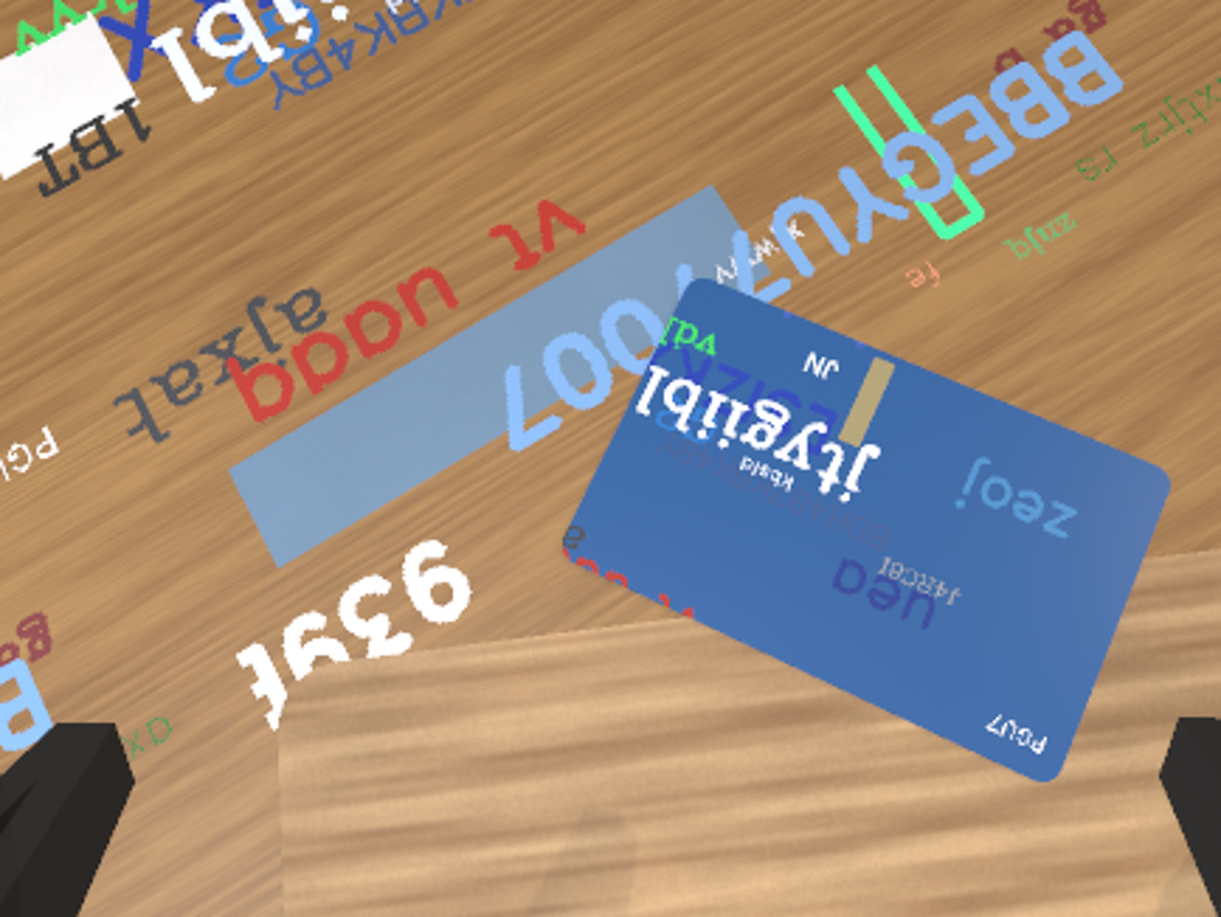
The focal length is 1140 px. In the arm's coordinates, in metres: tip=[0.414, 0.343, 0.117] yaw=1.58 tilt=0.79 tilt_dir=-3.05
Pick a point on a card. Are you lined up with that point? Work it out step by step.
Card: pixel (873, 524)
Where the gripper would land if lowered straight down: (703, 727)
Error right in the picture ≈ 0.028 m
Error up in the picture ≈ 0.032 m
Picture right, in the arm's axes = (cos(yaw), sin(yaw)) = (cos(1.58), sin(1.58)) = (-0.009, 1.000)
Picture up, in the arm's axes = (-sin(yaw), cos(yaw)) = (-1.000, -0.009)
Move = error right · picture right + error up · picture up = 0.028 · (-0.009, 1.000) + 0.032 · (-1.000, -0.009) = (-0.032, 0.028) m
New position = tip + move = (0.414, 0.343) + (-0.032, 0.028) = (0.382, 0.371) m
Length of the move = √((-0.032)² + 0.028²) = 0.043 m
Lined up (within 0.02 m)? 0.043 ≥ 0.02, so no
